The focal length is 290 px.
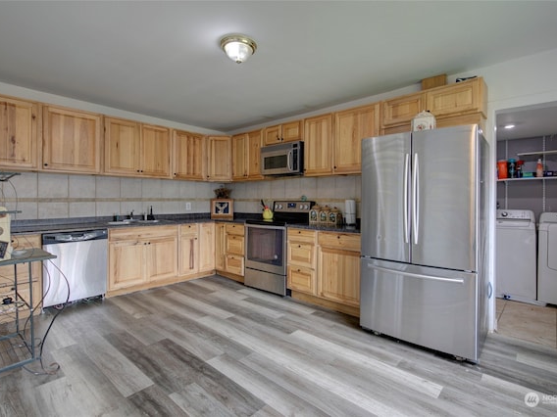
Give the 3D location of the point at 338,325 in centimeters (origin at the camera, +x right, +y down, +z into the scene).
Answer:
(60, 116, 287)

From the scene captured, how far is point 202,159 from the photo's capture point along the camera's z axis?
15.5 ft

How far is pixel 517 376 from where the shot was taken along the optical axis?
6.58 feet

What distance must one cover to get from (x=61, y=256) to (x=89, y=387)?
5.90ft

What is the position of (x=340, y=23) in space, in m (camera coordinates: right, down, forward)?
(0.45, -1.33, 2.07)

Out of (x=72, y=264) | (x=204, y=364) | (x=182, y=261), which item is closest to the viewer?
(x=204, y=364)

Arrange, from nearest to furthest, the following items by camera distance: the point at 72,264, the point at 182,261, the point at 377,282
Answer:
the point at 377,282, the point at 72,264, the point at 182,261

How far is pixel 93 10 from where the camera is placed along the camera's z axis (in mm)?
1952

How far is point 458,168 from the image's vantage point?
2.17 meters

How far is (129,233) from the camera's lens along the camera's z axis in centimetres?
371

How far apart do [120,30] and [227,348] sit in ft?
8.57

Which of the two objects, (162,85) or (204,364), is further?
(162,85)

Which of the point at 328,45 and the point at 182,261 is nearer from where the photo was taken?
the point at 328,45

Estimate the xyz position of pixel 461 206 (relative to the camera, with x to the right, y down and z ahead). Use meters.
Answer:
(1.37, -0.02, 2.15)

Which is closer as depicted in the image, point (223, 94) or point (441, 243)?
point (441, 243)

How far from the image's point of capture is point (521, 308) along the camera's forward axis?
332cm

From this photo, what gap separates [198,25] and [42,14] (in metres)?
1.04

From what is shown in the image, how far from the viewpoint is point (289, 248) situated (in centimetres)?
367

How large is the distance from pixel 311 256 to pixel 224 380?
177 centimetres

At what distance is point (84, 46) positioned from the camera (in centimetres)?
241

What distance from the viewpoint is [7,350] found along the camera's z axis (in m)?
2.35

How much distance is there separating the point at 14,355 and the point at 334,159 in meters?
3.46

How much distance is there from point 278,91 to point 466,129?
203cm
